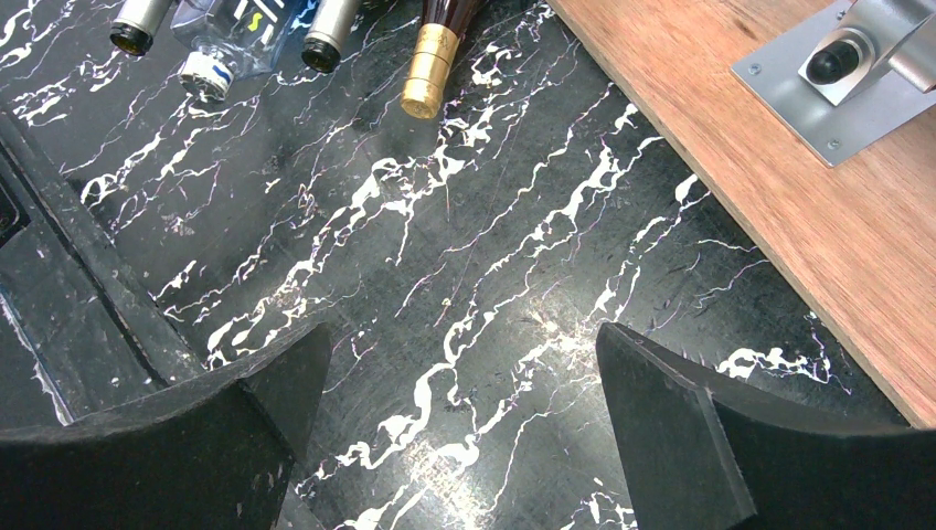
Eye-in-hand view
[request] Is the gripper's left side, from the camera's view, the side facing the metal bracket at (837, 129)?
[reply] no
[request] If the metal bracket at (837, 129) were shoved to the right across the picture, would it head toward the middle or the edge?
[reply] the edge
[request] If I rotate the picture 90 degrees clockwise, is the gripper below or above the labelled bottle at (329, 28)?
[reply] below
